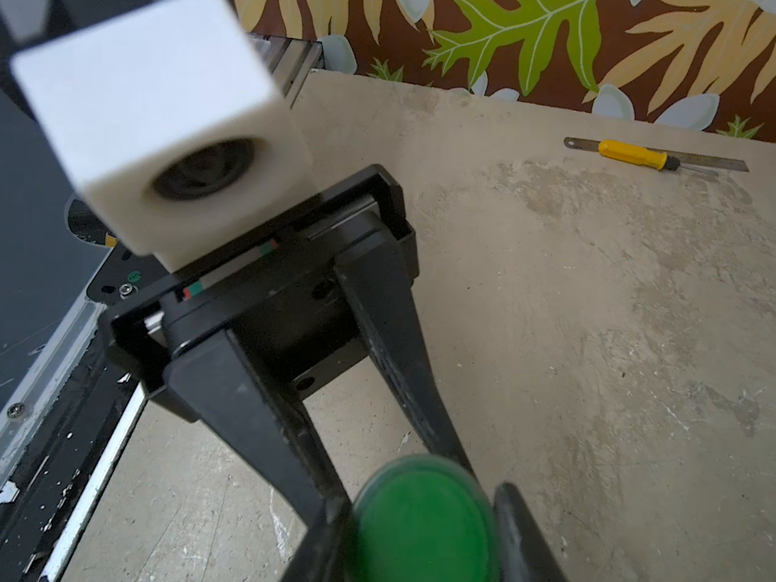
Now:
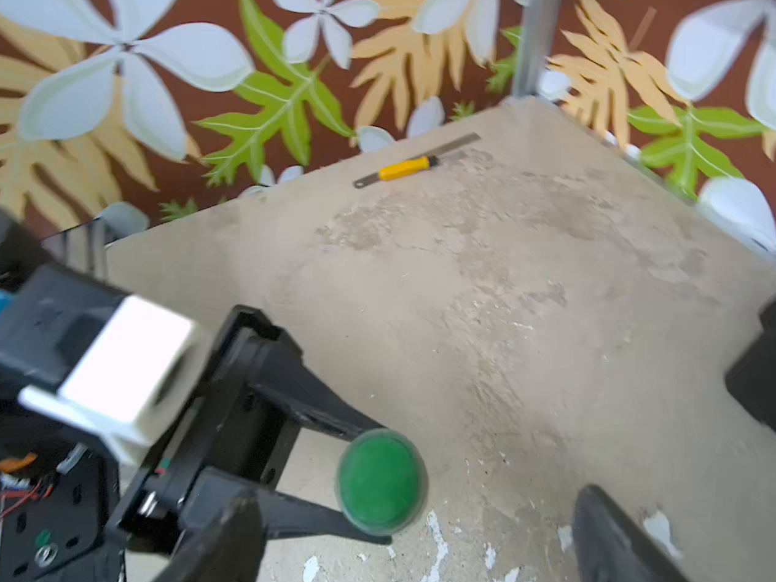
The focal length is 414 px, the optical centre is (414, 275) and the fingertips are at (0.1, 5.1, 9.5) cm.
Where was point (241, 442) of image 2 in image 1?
[290, 328]
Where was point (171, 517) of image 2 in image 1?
[164, 357]
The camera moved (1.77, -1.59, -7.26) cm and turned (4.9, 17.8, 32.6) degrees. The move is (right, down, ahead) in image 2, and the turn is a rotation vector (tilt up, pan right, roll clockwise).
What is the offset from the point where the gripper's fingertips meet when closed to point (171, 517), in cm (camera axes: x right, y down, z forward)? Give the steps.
In image 1: (164, 357)
Lens distortion: small
Corrected for the turn = (164, 357) rotated by (-4.9, -17.8, -32.6) degrees = (67, 624)
Disparity in y = 624 - 517 = 107 px
Pixels from centre = 624 - 275 = 349 px
Depth = (focal length · move down - pixels from centre · move ahead) / disparity = (414 · (-1.59) - 349 · (-7.26)) / 107 = (-658.26 - (-2533.74)) / 107 = 1875.48 / 107 = 17.5 cm
Right of the camera ≈ -10.3 cm
Down from the camera ≈ 9.6 cm
From the fingertips = (right, down, depth) - fingertips = (-10.3, 9.6, 17.5) - (0.1, 5.1, 9.5) = (-10.4, 4.5, 8.0) cm
Between the fingers? no
